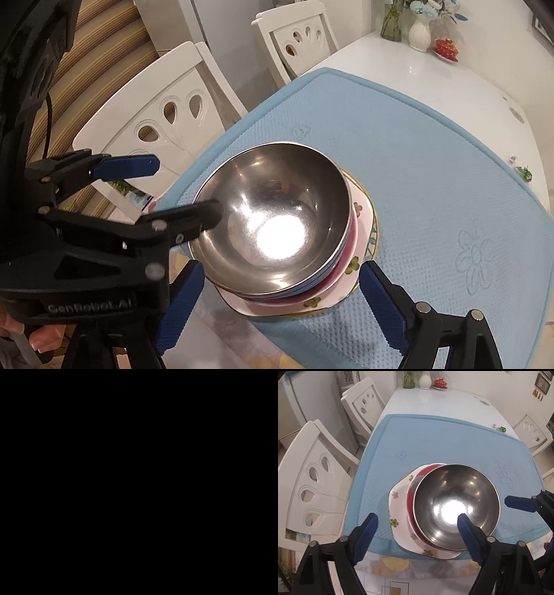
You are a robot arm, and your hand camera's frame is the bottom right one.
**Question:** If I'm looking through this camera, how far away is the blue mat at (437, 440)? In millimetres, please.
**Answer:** The camera is 328 millimetres from the blue mat at (437, 440).

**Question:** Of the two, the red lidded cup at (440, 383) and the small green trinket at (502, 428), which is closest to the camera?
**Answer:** I'd say the small green trinket.

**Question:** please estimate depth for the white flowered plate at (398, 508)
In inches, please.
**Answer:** Around 7.6 inches.

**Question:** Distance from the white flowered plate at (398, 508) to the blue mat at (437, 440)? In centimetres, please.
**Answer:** It's about 23.1 centimetres.

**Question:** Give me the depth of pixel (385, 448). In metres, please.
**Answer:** 0.306 metres.

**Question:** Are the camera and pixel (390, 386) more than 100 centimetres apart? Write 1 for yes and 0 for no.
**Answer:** 0

